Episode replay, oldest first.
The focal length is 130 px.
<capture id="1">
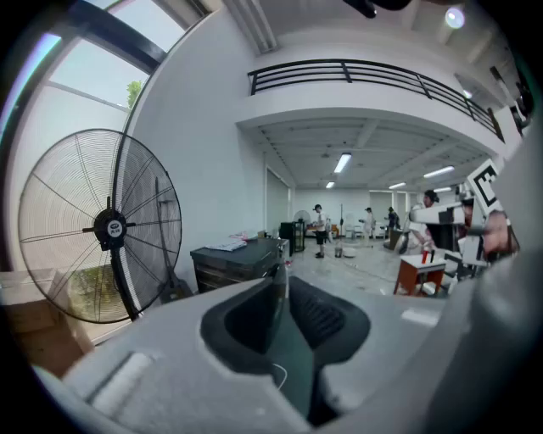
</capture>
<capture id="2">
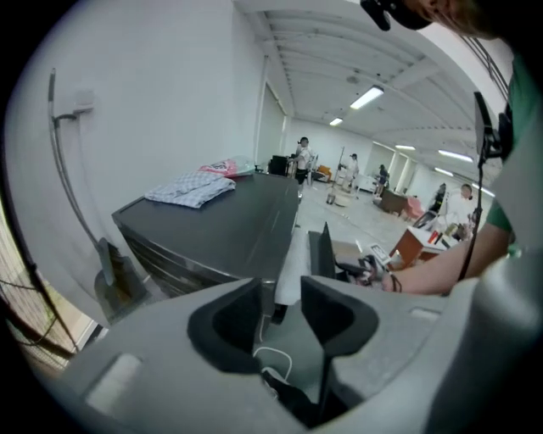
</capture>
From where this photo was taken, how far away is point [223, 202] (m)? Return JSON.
{"estimate_m": 0.33}
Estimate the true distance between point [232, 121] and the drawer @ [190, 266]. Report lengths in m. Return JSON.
{"estimate_m": 1.40}
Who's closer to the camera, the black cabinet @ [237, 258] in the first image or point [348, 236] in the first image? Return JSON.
{"estimate": "black cabinet @ [237, 258] in the first image"}
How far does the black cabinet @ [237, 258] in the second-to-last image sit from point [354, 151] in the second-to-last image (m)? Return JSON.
{"estimate_m": 3.42}
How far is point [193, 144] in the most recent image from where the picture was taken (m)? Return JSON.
{"estimate_m": 0.72}
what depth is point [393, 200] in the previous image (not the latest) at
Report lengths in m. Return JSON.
{"estimate_m": 4.44}
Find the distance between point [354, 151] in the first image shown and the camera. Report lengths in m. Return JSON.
{"estimate_m": 2.70}
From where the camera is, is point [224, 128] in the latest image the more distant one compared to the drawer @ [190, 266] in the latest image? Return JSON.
{"estimate": true}
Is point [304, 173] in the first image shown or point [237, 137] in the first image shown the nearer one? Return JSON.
{"estimate": "point [237, 137] in the first image shown"}
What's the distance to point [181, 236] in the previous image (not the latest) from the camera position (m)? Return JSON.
{"estimate_m": 0.93}
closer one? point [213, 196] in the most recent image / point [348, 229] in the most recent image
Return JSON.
{"estimate": "point [213, 196] in the most recent image"}
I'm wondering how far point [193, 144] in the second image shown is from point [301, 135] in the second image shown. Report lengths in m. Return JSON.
{"estimate_m": 4.88}
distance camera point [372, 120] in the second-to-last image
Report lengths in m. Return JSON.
{"estimate_m": 1.39}
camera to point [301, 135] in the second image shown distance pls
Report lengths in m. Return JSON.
{"estimate_m": 4.55}
